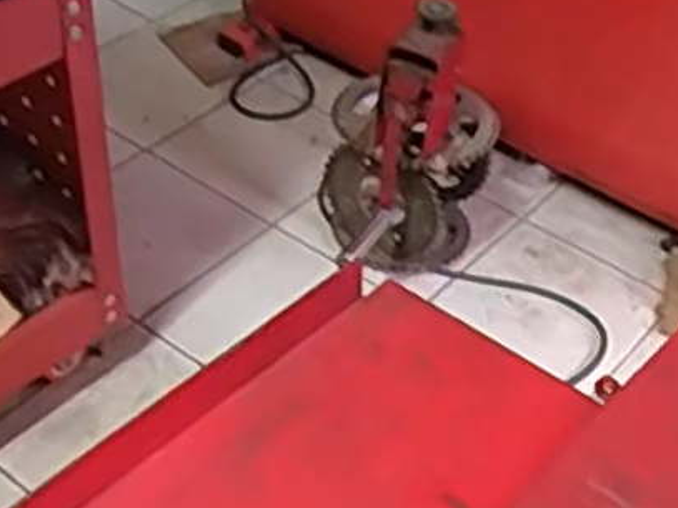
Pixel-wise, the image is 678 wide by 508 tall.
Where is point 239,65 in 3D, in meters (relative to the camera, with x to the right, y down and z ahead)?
(-0.128, -0.242, 1.507)

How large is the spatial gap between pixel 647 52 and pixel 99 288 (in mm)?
640

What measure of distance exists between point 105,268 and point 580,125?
1.960 ft

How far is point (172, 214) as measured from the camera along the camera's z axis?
4.195 feet

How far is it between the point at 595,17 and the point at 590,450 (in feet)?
2.472

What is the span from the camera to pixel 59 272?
100.4 cm

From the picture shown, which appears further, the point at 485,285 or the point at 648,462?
the point at 485,285

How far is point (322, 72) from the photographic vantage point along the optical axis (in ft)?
4.989

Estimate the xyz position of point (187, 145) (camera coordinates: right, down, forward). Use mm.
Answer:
(-179, -128, 1394)

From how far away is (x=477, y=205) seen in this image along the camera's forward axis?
4.265ft

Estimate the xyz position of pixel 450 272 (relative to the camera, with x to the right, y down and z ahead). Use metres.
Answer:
(0.120, 0.020, 1.240)

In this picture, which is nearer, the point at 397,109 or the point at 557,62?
the point at 397,109

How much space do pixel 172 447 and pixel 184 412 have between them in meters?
0.022

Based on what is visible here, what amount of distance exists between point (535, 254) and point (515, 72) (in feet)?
0.800

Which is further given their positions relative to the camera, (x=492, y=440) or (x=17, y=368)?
(x=17, y=368)

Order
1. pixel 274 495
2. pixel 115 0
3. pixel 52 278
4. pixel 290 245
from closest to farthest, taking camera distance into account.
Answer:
pixel 274 495, pixel 52 278, pixel 290 245, pixel 115 0

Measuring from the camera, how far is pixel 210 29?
5.141 ft

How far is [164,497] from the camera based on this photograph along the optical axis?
0.616m

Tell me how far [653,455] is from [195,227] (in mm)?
720

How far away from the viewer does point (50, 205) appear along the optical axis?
1014 millimetres

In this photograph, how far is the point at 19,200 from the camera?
1.002 meters

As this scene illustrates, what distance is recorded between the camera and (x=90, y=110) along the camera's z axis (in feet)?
3.068

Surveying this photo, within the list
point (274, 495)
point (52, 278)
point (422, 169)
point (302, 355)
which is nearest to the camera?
point (274, 495)
